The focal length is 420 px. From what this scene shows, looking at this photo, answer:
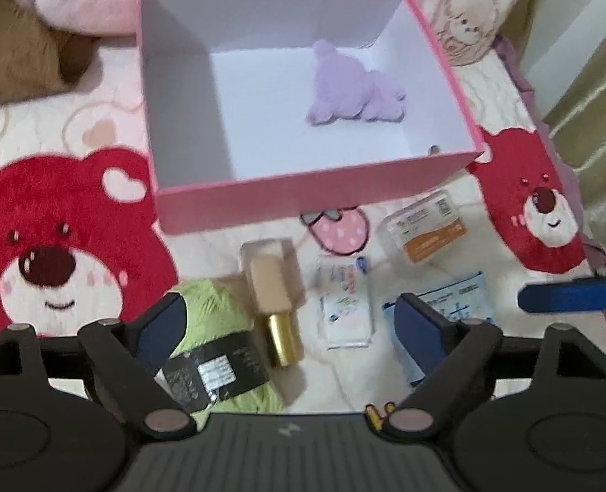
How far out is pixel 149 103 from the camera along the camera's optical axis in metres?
0.380

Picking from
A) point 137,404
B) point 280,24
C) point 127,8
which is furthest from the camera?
point 280,24

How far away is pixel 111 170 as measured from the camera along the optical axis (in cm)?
35.7

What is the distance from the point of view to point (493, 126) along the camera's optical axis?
522 mm

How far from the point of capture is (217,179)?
0.384m

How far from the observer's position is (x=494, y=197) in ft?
1.610

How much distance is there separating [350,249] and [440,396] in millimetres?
351

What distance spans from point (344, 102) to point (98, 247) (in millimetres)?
281

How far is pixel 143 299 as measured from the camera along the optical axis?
1.113 feet

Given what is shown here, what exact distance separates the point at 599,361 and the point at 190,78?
16.56 inches

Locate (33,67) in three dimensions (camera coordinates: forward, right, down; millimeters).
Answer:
(306, -254, -165)

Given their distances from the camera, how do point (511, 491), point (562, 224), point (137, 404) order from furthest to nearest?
point (562, 224), point (137, 404), point (511, 491)

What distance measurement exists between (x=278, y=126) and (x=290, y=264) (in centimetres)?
13.9

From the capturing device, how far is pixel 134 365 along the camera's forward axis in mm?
79

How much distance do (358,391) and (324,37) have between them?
37.7cm

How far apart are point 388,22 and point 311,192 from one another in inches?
9.61

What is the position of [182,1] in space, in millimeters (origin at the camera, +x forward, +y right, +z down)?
(327, -111, -225)

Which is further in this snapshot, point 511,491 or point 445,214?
point 445,214

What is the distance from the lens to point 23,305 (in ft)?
0.960

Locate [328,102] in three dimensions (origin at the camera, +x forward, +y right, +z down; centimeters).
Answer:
(41.5, 2.7, -14.9)

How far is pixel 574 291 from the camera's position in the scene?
16.8 cm

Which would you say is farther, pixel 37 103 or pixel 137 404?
pixel 37 103

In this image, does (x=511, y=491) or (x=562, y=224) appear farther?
(x=562, y=224)
